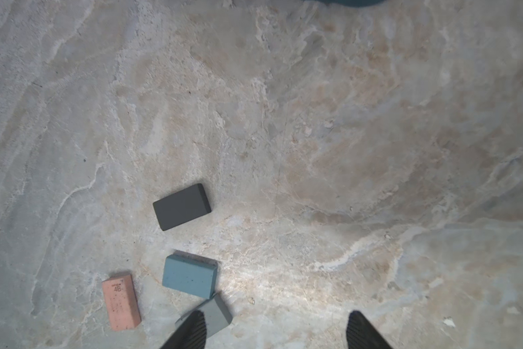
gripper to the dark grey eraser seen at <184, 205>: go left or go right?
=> Left.
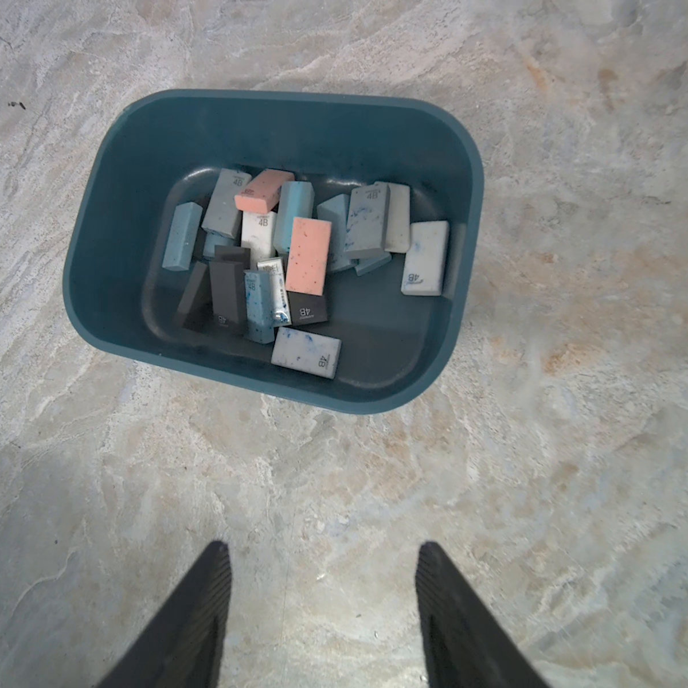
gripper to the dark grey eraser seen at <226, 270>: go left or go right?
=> Left.
